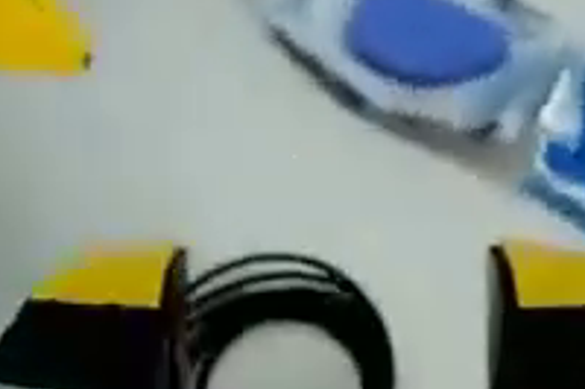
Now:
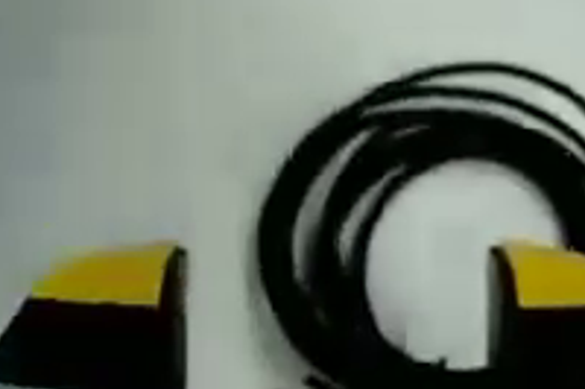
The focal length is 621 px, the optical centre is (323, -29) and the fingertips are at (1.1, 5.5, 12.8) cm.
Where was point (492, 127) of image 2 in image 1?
[254, 298]
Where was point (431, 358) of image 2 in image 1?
out of view
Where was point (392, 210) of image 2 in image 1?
[214, 382]
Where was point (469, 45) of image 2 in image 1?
[214, 249]
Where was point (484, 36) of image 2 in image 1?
[221, 237]
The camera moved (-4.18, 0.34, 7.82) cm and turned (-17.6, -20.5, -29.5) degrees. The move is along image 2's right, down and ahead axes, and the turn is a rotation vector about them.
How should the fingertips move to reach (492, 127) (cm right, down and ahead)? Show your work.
Match in image 1: (254, 298)
Lens distortion: too large to triangulate
Estimated depth ≈ 18.9 cm
Right of the camera ≈ 5.4 cm
Down from the camera ≈ 5.0 cm
From the fingertips = (right, down, depth) - fingertips = (5.4, 5.0, 18.9) - (1.1, 5.5, 12.8) = (4.3, -0.5, 6.1) cm
Is that point where the fingertips would close? no
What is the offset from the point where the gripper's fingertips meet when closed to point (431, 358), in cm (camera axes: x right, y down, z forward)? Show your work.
Match in image 1: out of view, so can't triangulate
Estimated depth ≈ 14.1 cm
Right of the camera ≈ 2.9 cm
Down from the camera ≈ 10.4 cm
From the fingertips = (right, down, depth) - fingertips = (2.9, 10.4, 14.1) - (1.1, 5.5, 12.8) = (1.8, 4.9, 1.3) cm
Is that point where the fingertips would close? no
